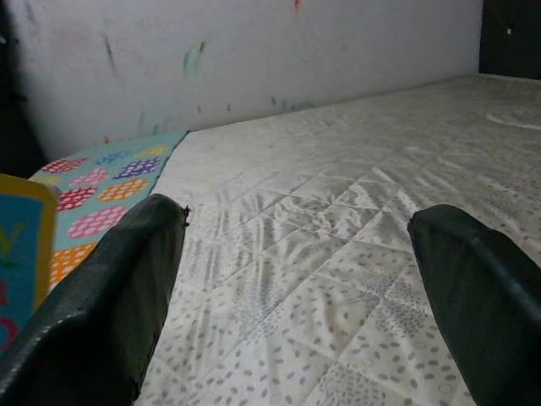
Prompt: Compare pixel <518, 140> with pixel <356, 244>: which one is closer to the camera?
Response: pixel <356, 244>

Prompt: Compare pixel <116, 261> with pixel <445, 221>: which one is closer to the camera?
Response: pixel <116, 261>

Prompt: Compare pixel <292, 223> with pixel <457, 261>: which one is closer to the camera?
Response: pixel <457, 261>

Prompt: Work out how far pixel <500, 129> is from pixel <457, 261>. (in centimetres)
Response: 90.5 cm

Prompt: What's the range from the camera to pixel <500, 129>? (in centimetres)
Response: 81.2 cm

